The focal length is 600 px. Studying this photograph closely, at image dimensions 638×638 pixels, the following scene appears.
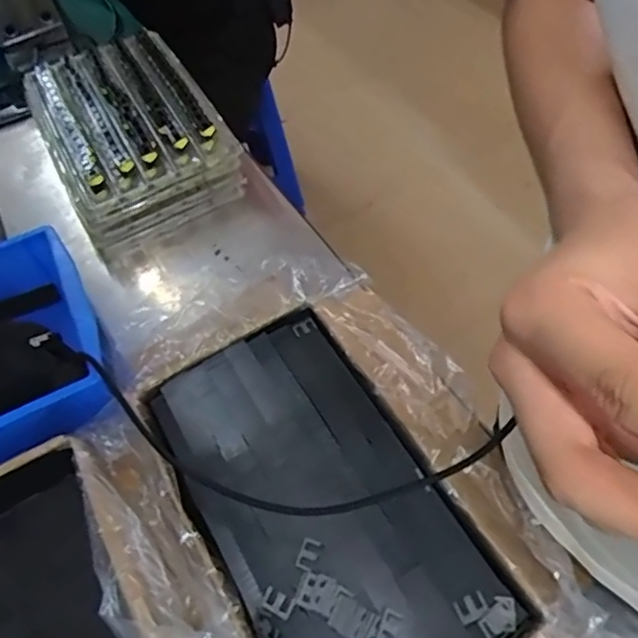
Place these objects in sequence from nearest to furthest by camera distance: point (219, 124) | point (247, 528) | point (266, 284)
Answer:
point (247, 528), point (266, 284), point (219, 124)

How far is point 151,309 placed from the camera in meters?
0.741

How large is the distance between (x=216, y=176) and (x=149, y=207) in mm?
97

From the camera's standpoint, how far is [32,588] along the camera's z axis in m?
0.606

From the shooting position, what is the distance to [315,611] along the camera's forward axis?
1.629 ft

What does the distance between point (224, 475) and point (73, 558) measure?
19.2 centimetres

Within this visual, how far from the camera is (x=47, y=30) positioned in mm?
973

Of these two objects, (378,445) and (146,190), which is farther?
(146,190)

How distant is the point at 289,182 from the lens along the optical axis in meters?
1.506

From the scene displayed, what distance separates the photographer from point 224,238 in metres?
0.802

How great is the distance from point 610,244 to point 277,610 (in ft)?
1.347

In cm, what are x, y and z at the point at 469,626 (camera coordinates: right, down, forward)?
(11.8, 24.1, 49.5)

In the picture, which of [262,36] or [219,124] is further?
[262,36]

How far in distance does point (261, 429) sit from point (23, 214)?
0.518 meters

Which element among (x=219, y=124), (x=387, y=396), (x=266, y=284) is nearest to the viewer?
(x=387, y=396)

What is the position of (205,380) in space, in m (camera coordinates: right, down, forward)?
(-0.115, 0.061, 0.617)

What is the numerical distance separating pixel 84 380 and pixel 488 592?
0.409 meters

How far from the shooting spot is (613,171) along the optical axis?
25.9cm

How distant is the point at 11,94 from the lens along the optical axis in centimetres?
108.7

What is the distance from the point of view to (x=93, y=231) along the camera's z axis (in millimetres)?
756

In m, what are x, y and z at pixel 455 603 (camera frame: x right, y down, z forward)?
(0.110, 0.228, 0.505)

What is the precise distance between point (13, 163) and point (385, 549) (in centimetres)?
82.4

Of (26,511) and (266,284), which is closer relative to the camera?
(26,511)
